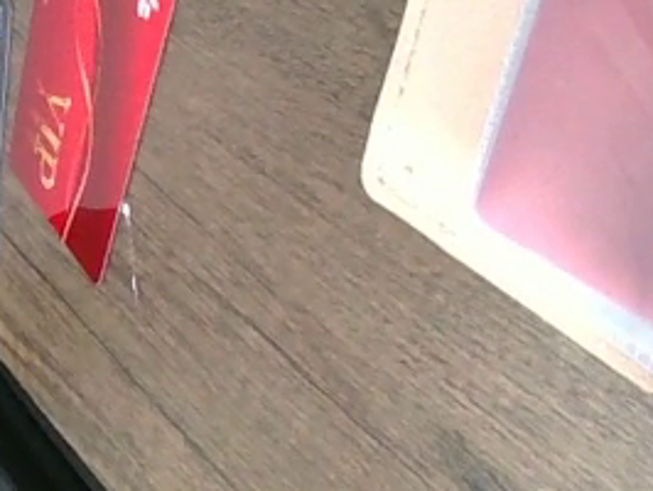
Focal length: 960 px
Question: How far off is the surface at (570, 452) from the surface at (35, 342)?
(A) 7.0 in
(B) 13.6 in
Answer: A

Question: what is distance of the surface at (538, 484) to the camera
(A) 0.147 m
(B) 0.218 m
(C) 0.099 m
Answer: A

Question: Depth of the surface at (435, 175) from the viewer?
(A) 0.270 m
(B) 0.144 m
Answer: B

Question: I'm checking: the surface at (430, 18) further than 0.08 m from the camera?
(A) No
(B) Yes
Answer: B

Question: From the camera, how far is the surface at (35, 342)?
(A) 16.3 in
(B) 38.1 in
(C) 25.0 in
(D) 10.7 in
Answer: D

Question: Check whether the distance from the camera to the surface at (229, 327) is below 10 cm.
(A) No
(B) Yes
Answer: A

